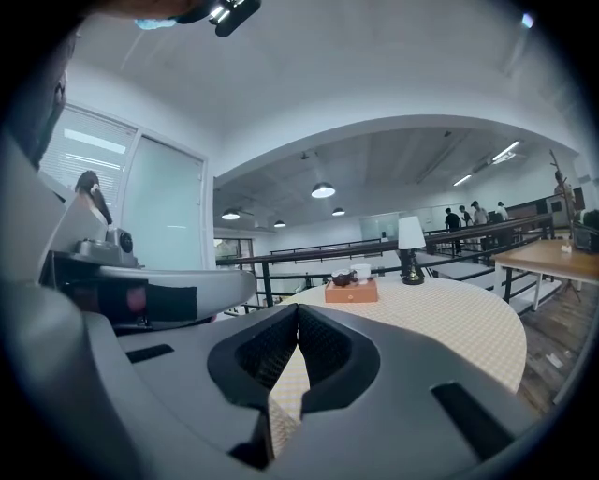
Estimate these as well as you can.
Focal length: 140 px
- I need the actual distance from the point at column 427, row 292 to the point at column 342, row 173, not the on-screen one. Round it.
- I'd say 4.45 metres.
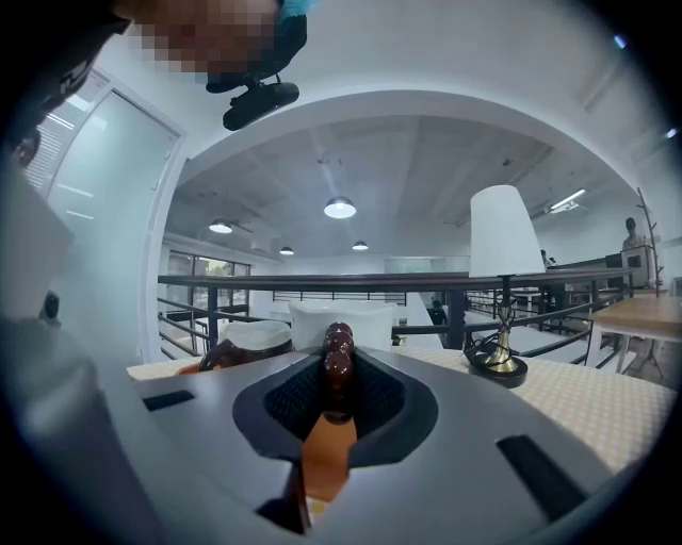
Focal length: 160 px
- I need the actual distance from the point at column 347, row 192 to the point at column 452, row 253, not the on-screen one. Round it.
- I'd say 4.22 metres.
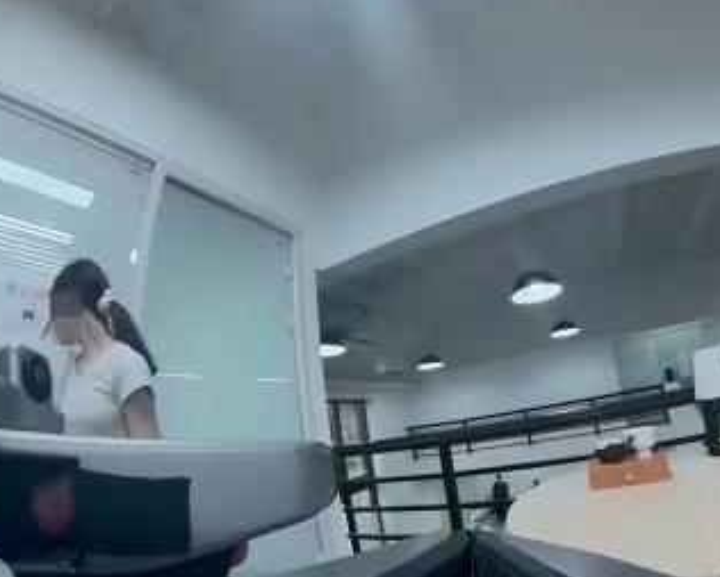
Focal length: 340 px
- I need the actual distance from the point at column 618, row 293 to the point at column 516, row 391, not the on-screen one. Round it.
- I'd say 2.60 metres.
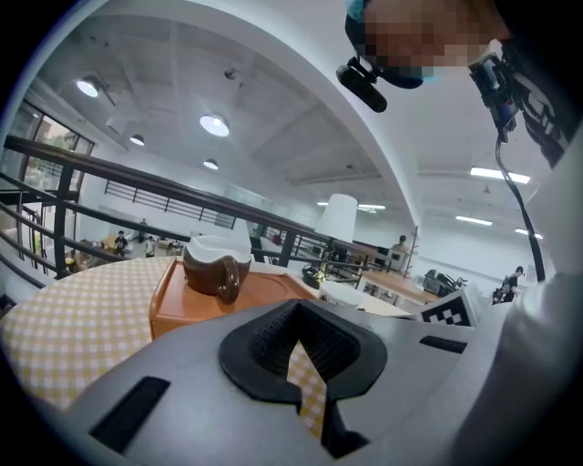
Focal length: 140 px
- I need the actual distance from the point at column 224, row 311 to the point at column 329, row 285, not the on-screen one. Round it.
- I'd say 0.23 metres.
